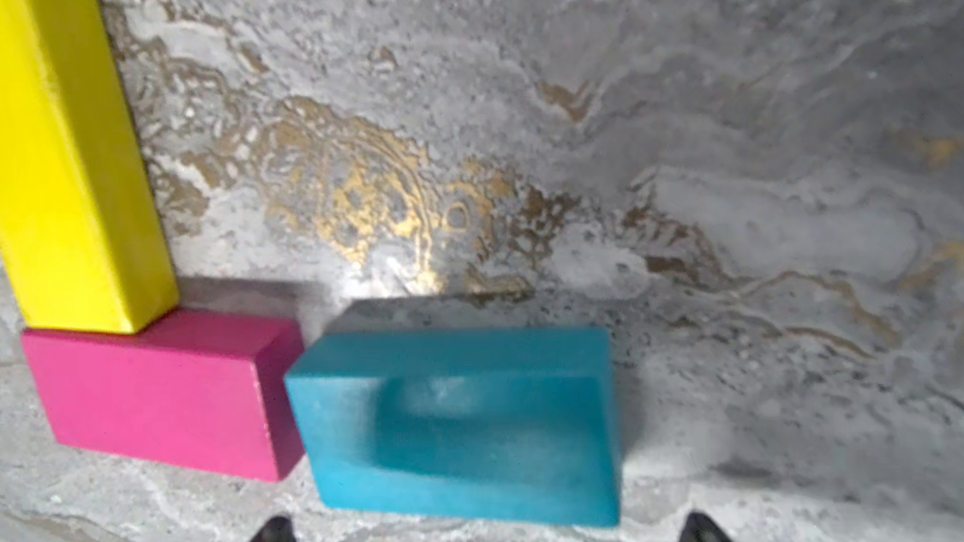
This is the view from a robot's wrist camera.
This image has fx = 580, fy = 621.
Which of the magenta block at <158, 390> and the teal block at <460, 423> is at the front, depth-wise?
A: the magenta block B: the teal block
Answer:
B
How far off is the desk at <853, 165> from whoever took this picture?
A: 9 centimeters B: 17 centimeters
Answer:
A
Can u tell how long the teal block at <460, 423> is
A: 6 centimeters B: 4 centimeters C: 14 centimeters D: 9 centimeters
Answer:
A
